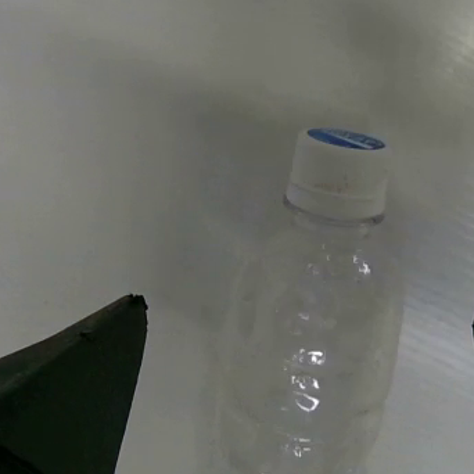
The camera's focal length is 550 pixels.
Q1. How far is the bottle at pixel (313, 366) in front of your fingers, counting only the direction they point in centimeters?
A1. approximately 2.8 cm

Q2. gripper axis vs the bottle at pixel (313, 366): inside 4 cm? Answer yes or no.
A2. no

